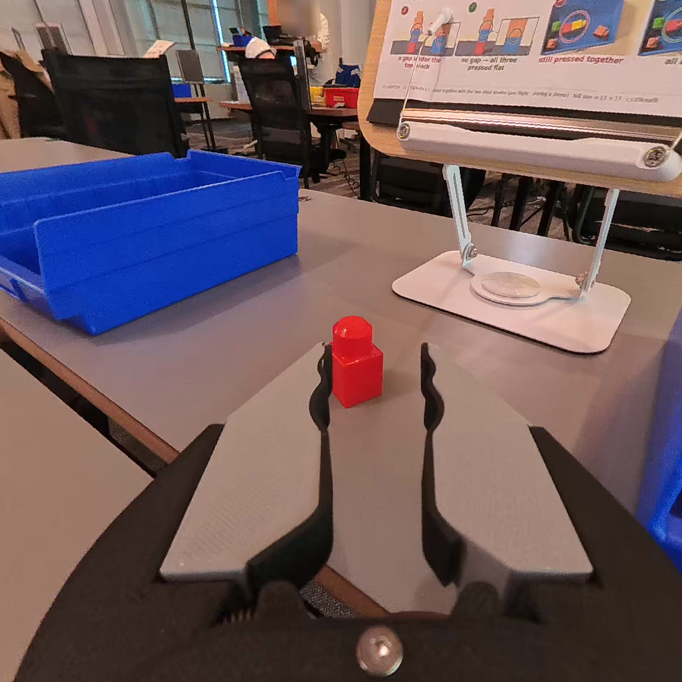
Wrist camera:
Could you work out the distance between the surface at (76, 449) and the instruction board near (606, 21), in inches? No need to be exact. Approx. 17 inches.
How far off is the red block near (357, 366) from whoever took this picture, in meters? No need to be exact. Approx. 0.26 meters.
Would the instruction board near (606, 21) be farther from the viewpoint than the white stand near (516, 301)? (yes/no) No.
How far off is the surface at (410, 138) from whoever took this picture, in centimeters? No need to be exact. Approx. 34 centimeters.
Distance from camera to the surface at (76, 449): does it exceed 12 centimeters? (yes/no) Yes.
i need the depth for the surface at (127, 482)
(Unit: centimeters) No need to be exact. Approx. 23 centimeters.
